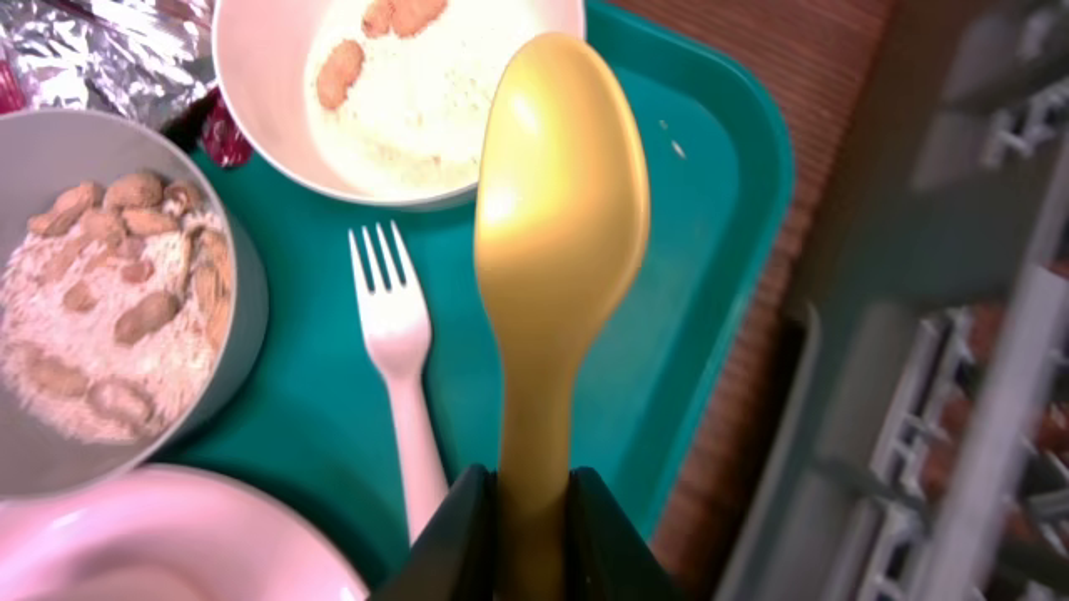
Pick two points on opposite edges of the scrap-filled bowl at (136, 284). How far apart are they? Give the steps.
Physical size ≈ 11.1 cm
Edge pixels: (133, 124), (133, 464)
Size in the image = 464 − 124 = 340 px
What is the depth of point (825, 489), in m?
0.144
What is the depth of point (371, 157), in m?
0.206
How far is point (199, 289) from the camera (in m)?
0.196
